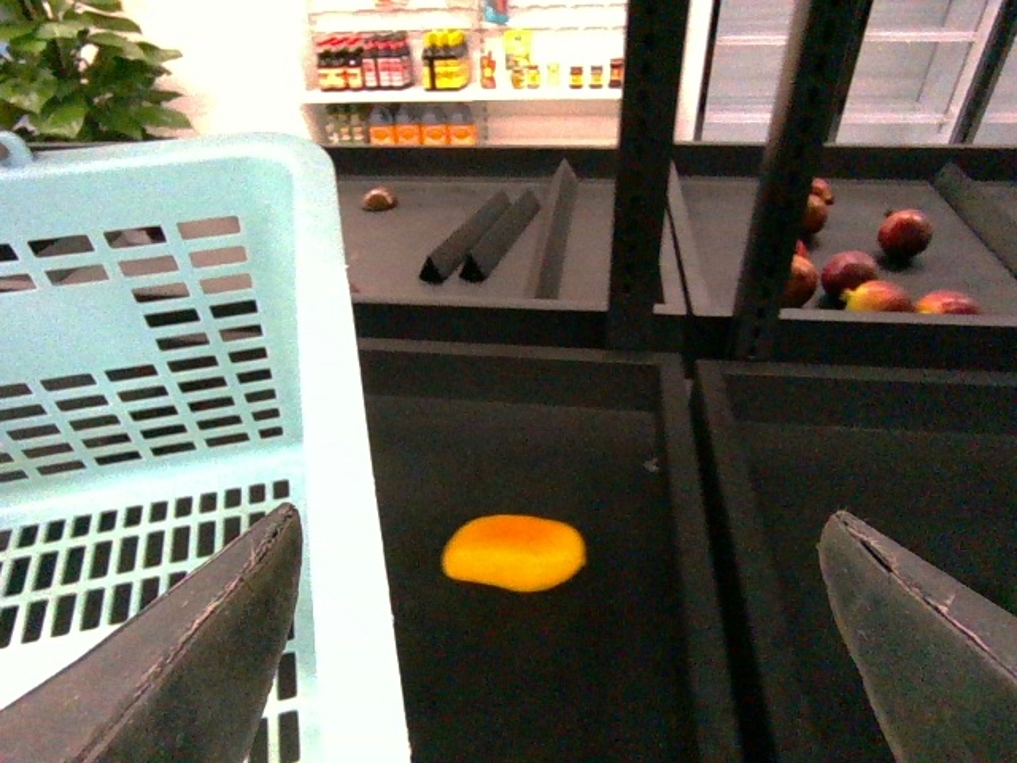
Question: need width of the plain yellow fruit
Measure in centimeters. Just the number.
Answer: 6.4

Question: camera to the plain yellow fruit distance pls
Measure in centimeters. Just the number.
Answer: 53.7

